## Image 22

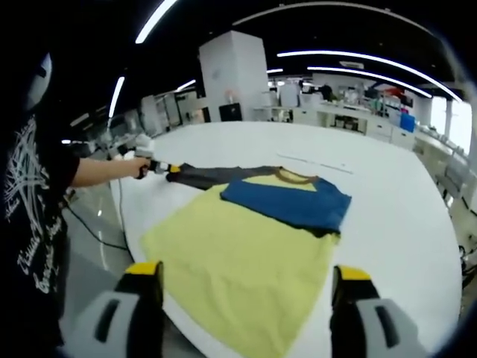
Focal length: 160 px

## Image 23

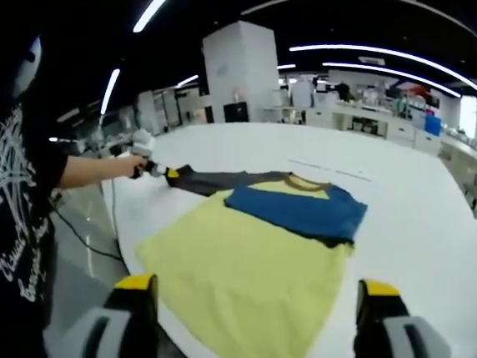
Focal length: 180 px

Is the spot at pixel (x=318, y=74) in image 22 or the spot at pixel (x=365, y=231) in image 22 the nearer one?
spot at pixel (x=365, y=231) in image 22
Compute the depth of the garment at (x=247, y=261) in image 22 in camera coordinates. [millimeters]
243
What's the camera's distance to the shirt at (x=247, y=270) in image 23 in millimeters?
242
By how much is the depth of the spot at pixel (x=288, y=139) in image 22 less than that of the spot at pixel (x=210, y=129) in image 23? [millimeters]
649
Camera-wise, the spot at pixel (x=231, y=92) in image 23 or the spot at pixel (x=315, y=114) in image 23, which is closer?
spot at pixel (x=315, y=114) in image 23
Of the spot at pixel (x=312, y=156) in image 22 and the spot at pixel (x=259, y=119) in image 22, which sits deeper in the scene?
spot at pixel (x=259, y=119) in image 22
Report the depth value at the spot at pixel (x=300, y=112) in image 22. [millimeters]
2090
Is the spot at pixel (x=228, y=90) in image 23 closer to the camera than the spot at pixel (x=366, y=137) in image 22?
No.
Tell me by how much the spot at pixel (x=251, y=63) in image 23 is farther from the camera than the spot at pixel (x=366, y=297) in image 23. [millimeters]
2488
